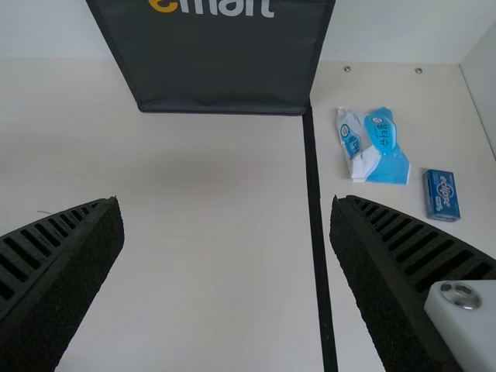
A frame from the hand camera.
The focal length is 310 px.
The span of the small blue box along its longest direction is 0.08 m.
